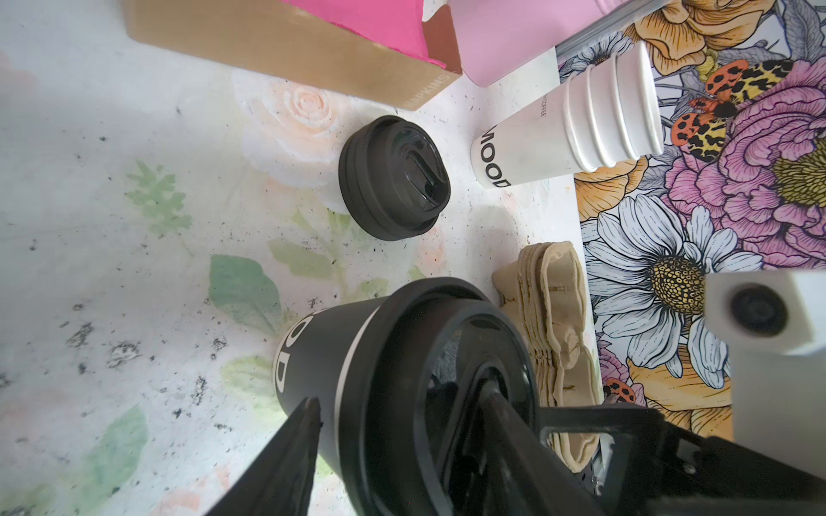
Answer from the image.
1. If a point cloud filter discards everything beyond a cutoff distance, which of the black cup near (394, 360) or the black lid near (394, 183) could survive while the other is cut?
The black cup.
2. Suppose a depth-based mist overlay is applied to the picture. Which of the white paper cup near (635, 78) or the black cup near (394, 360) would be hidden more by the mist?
The white paper cup.
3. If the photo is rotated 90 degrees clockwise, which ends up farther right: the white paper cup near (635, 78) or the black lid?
The white paper cup.
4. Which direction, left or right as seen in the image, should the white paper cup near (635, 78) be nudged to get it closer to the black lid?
Left.
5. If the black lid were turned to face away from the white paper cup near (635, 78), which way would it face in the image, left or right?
Left.
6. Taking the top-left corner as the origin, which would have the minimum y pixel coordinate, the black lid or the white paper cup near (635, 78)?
The white paper cup.
